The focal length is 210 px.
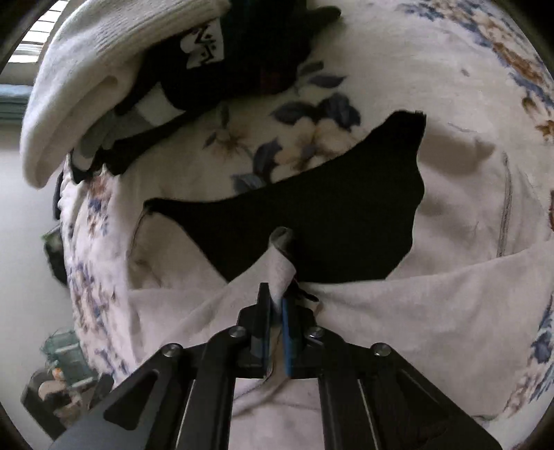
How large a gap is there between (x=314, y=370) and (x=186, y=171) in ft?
0.629

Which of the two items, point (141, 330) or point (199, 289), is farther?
point (141, 330)

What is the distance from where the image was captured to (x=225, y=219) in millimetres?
165

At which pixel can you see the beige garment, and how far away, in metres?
[416,312], 0.107 metres

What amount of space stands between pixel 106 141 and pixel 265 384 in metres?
0.270

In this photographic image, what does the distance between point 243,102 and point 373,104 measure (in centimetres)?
10.8

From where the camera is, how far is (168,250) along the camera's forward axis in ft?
0.643

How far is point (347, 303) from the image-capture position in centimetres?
12.4

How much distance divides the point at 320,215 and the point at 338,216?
1.2cm

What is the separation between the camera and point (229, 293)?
0.517 ft

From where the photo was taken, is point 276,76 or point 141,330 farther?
point 141,330

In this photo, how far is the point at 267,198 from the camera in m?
0.151

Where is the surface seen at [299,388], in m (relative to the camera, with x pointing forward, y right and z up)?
(0.131, 0.018, -0.116)

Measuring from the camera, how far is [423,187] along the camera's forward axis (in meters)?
0.108

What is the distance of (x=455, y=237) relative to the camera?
0.332 feet

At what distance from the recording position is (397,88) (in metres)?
0.113

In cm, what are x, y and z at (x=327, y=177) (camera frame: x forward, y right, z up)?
(13.3, 3.3, 3.7)
